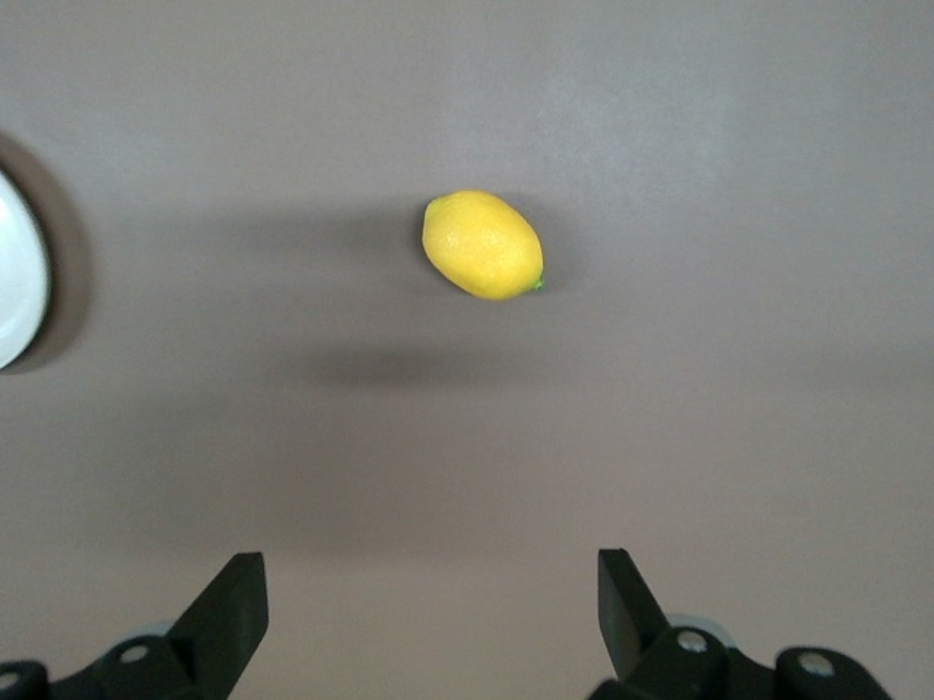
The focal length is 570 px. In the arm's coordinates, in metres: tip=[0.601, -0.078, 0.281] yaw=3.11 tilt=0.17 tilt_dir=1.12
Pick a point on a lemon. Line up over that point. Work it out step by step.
Lemon: pixel (477, 241)
Going straight down, the gripper lands at: (477, 333)
Offset right in the picture: about 0.003 m
Offset up in the picture: about 0.074 m
Picture right, in the arm's axes = (cos(yaw), sin(yaw)) = (cos(3.11), sin(3.11)) = (-1.000, 0.032)
Picture up, in the arm's axes = (-sin(yaw), cos(yaw)) = (-0.032, -1.000)
Move = offset right * picture right + offset up * picture up = 0.003 * (-1.000, 0.032) + 0.074 * (-0.032, -1.000) = (-0.005, -0.074) m
New position = tip + move = (0.601, -0.078) + (-0.005, -0.074) = (0.596, -0.152) m
Length of the move = sqrt((-0.005)^2 + (-0.074)^2) = 0.074 m
Already lined up (within 0.02 m)? 0.074 >= 0.02, so no
